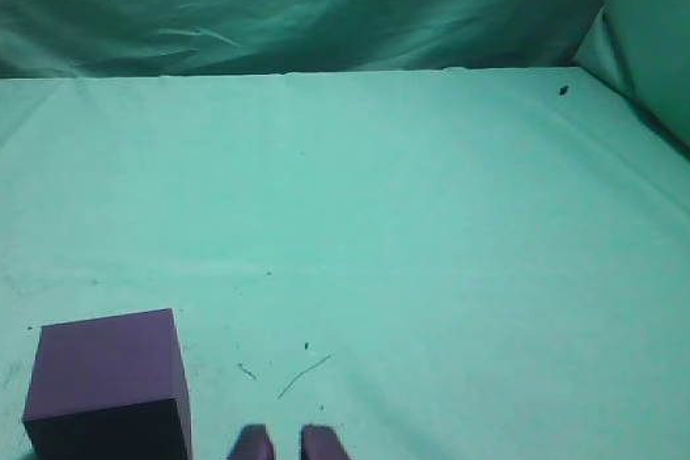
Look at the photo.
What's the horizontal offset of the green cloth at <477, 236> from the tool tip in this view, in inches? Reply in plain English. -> With respect to the gripper tips, the lateral displacement of the green cloth at <477, 236> is 5 in to the right.
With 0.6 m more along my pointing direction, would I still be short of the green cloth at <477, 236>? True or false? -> False.
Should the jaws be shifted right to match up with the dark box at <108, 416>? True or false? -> False.
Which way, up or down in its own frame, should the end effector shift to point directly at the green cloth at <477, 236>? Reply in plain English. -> In gripper coordinates, pointing straight at the green cloth at <477, 236> requires the gripper to move down.
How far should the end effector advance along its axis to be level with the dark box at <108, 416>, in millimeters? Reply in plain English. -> The fingertips would draw even with the dark box at <108, 416> after a forward move of 97 mm.
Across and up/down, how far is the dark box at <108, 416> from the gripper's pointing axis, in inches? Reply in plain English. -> In the gripper's own frame, pointing the fingers straight at the dark box at <108, 416> calls for a shift of 2 in to the left and 3 in down.
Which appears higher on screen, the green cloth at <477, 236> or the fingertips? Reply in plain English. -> The green cloth at <477, 236> is higher in the photo.
